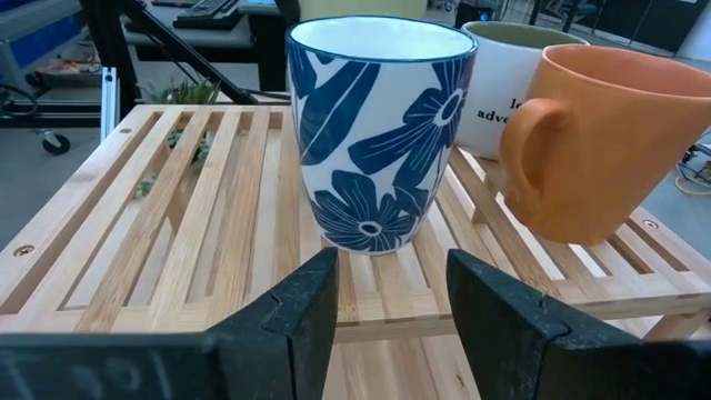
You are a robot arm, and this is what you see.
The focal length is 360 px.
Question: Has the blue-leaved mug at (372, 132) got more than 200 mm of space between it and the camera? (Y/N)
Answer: N.

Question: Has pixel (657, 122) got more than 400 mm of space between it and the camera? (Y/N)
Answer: N.

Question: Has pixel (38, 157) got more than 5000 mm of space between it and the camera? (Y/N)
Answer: N.

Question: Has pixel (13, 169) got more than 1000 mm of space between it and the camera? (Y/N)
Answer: Y.

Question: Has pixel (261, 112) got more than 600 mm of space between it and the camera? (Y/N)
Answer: N.

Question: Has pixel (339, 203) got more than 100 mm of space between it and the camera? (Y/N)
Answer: Y.

